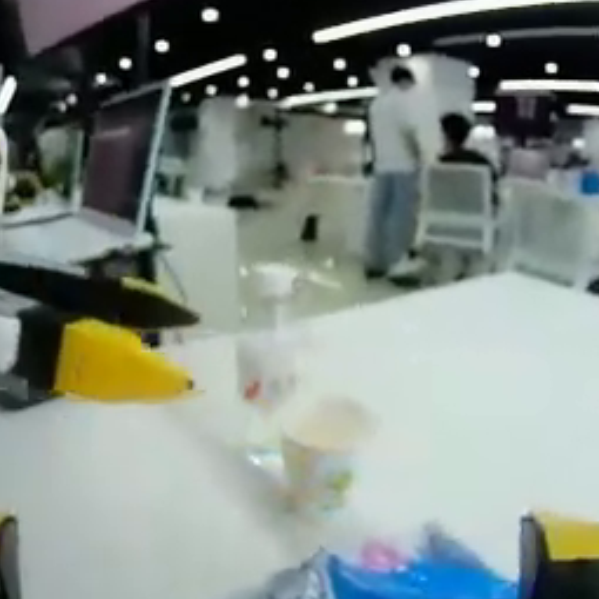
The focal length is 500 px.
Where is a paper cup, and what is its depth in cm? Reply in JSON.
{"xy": [318, 445], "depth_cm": 33.2}
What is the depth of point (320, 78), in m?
5.17
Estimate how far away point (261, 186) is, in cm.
527.7
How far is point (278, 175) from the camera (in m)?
5.24
